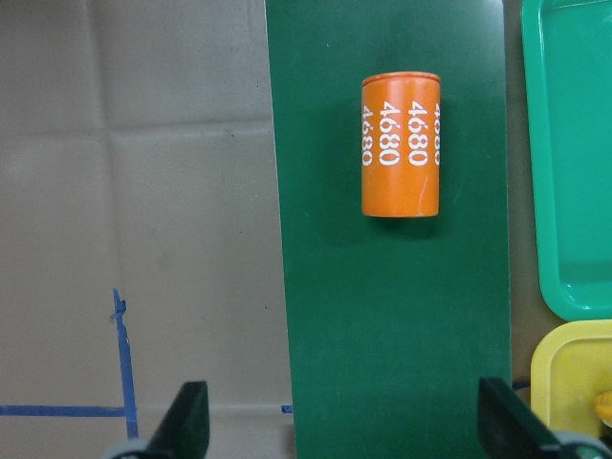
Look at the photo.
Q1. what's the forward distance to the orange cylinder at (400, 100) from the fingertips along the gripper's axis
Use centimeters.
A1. About 10.0cm, forward only.

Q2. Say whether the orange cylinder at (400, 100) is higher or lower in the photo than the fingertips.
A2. The orange cylinder at (400, 100) is higher in the photo.

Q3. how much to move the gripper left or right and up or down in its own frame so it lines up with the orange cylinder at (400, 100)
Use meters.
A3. Go 0.039m right and 0.122m up.

